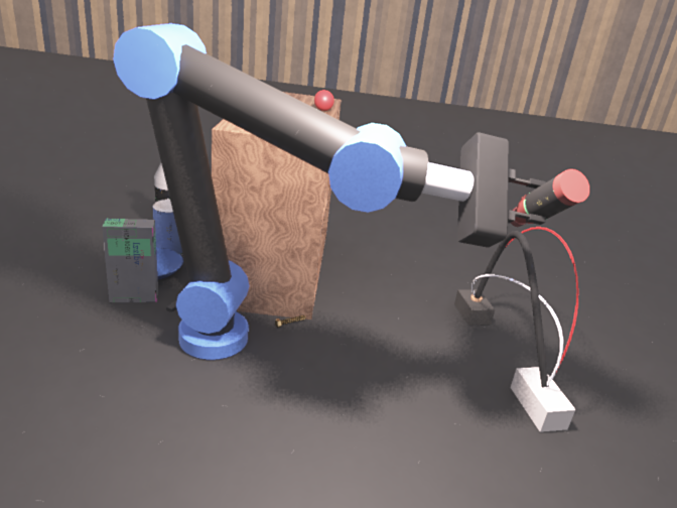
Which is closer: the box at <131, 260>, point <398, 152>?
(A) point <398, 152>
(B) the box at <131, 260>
A
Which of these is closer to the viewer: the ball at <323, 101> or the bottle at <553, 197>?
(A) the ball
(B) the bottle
B
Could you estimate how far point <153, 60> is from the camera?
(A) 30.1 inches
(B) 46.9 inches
A
